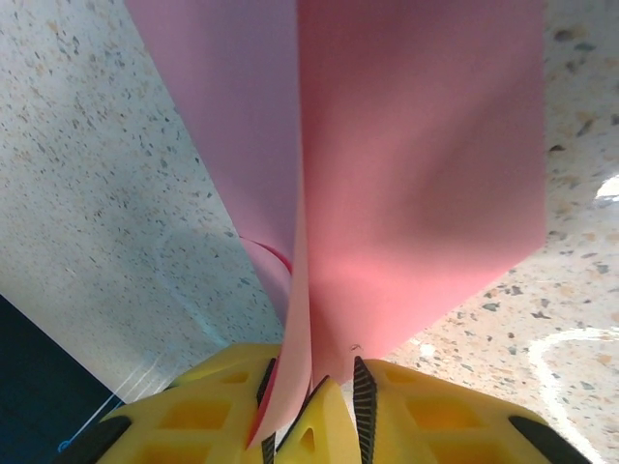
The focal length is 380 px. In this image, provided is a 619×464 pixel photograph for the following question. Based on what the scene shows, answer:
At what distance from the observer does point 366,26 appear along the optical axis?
72 mm

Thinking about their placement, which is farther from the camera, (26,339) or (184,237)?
(26,339)

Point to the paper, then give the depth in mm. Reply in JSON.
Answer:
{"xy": [416, 146], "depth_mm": 82}

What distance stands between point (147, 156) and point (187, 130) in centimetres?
2.9

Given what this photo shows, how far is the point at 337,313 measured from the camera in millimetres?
127

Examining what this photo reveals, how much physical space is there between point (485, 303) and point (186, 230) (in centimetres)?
11.8

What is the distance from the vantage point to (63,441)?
1.814 ft

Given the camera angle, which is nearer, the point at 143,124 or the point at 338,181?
the point at 338,181

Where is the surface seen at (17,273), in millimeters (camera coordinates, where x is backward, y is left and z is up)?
(-378, 296, -38)

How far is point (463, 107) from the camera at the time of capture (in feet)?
0.241

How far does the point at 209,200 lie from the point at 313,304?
5.4 centimetres

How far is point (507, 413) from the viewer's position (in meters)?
0.063

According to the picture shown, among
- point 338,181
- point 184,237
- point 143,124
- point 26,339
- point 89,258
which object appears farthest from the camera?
point 26,339

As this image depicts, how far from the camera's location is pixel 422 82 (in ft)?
0.242

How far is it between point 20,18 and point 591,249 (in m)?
0.181

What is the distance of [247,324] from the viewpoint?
0.189 metres

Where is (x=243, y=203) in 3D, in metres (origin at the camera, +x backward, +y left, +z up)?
(-0.129, 0.023, 0.011)

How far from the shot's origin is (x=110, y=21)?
0.107m
